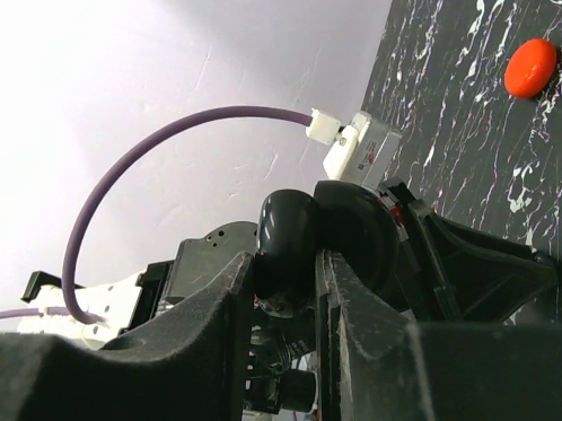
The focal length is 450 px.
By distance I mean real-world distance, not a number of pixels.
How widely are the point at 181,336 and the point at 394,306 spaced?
8.67 inches

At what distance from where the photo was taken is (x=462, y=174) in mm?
447

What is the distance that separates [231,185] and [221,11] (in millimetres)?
339

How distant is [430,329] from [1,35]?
39.28 inches

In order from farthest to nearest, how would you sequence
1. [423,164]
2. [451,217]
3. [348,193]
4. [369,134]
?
[423,164] > [451,217] > [369,134] > [348,193]

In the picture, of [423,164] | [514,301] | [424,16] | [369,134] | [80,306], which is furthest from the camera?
[424,16]

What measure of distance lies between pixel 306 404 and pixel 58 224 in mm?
590

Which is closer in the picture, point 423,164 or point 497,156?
point 497,156

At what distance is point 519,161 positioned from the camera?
360 millimetres

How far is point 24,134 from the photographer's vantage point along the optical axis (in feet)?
2.826

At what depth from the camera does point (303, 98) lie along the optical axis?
35.63 inches

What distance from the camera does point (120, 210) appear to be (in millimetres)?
906

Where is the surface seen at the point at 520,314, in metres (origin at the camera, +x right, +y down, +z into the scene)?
(0.178, 0.077, 0.316)

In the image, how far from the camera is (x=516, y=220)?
347 mm

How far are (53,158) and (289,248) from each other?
34.02 inches

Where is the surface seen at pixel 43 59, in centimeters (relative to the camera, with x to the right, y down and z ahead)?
(-43.7, -27.9, 84.2)

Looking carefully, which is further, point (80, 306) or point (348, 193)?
point (80, 306)

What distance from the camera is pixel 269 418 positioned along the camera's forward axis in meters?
0.931

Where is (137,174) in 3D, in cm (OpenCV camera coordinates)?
(-28.3, -7.2, 89.7)

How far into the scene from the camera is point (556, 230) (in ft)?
0.987

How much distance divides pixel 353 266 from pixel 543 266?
0.197 meters

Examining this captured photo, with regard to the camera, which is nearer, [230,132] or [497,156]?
[497,156]

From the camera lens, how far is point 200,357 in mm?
68
